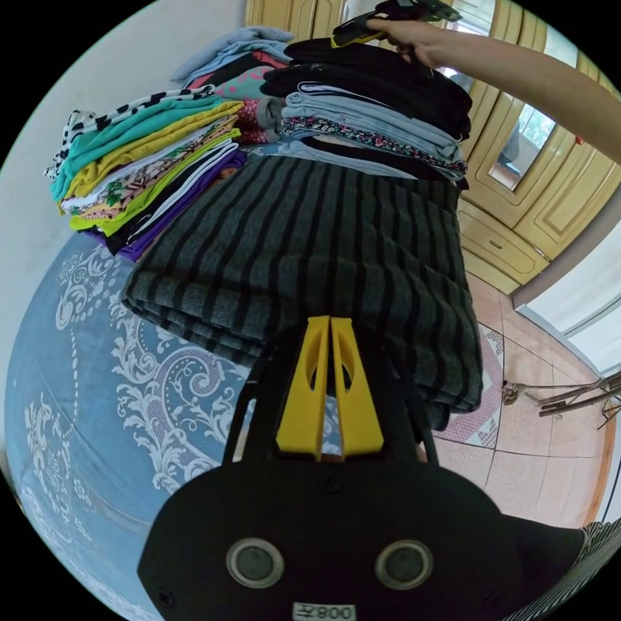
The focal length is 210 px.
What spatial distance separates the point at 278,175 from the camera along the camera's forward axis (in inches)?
16.95

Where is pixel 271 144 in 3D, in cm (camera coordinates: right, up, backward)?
(-18.5, 71.2, -72.8)

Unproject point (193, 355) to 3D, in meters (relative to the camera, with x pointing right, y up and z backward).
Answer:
(-0.220, -0.080, -0.349)

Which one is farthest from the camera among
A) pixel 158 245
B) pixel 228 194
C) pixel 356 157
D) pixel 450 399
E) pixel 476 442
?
pixel 476 442

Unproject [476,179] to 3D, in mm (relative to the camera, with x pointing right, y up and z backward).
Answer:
(1066, 912, -939)

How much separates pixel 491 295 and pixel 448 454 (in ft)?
5.142

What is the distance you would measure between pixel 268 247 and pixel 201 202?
18.6 centimetres

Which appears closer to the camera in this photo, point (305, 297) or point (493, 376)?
point (305, 297)

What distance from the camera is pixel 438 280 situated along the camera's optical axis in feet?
1.055

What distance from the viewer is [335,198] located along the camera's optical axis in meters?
0.400

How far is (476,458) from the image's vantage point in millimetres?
885

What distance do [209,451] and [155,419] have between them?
125 mm

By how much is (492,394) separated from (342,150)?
182.5 centimetres

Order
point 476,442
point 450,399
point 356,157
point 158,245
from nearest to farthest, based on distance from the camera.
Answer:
point 450,399 < point 158,245 < point 356,157 < point 476,442

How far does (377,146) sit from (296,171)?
276 millimetres

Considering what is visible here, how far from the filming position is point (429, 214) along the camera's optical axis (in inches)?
16.07

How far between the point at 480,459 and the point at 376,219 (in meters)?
1.681

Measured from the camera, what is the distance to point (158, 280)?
0.858 ft

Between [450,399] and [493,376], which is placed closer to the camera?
[450,399]

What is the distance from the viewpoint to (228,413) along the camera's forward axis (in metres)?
0.301

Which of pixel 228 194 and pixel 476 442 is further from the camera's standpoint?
pixel 476 442

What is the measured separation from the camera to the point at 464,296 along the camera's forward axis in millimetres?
312

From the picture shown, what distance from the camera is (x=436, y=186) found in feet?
1.390
